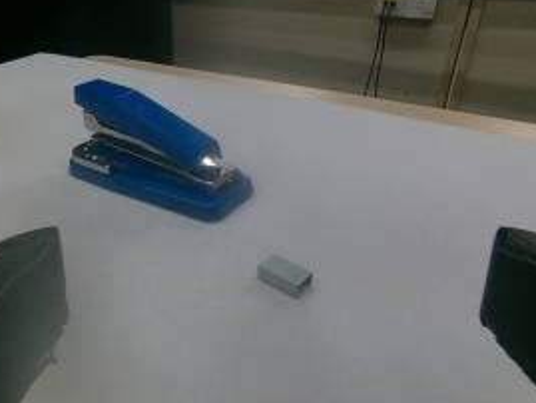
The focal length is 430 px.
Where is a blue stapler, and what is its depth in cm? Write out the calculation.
Pixel: (150, 158)
Edge pixels: (143, 200), (172, 111)
Span in pixels = √((172 − 143)² + (200 − 111)²) = 94 px
Physical span ≈ 6.0 cm
Distance from the camera = focal length × physical span / span in pixels = 430 × 6.0 / 94 = 27.4 cm
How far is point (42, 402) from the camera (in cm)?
16.1
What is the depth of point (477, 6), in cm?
122.4
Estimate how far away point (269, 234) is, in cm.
24.6
